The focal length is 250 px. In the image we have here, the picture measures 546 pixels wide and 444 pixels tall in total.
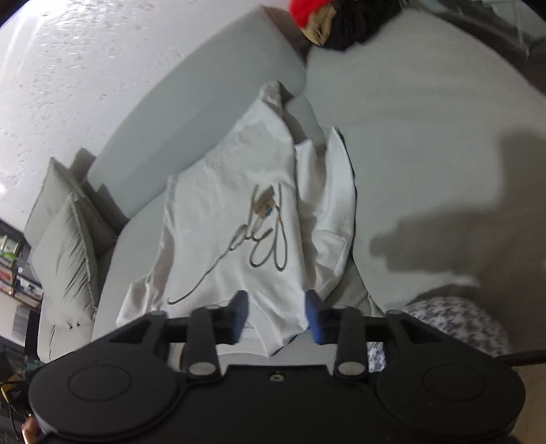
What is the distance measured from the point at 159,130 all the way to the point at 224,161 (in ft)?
0.879

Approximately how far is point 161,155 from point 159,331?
71.2 centimetres

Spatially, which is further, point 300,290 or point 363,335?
point 300,290

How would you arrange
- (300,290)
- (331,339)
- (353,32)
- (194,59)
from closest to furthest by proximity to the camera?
1. (331,339)
2. (300,290)
3. (353,32)
4. (194,59)

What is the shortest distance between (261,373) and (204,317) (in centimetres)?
3.7

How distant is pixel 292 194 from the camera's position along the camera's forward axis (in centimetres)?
34.4

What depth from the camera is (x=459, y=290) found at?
150mm

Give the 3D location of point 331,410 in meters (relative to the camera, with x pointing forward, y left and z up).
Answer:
(0.045, -0.011, -0.036)

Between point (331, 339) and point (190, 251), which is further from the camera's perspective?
point (190, 251)

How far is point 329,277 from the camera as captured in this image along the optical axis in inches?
9.89

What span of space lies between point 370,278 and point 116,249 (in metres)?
0.831

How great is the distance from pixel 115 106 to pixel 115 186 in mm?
287

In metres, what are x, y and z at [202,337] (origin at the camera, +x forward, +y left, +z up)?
(0.073, 0.024, -0.030)

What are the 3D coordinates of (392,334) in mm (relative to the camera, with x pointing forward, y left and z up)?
(74, -37, -31)

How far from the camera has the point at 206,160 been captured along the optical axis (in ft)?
1.921

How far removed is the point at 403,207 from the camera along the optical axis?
8.40 inches

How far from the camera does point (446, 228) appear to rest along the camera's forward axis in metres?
0.170

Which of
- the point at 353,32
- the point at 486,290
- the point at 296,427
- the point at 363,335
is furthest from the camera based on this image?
the point at 353,32

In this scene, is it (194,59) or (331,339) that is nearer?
(331,339)

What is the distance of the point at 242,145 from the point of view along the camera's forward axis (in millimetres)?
511

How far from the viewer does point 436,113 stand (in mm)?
202

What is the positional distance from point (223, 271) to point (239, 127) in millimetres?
380

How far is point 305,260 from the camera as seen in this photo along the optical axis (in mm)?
280
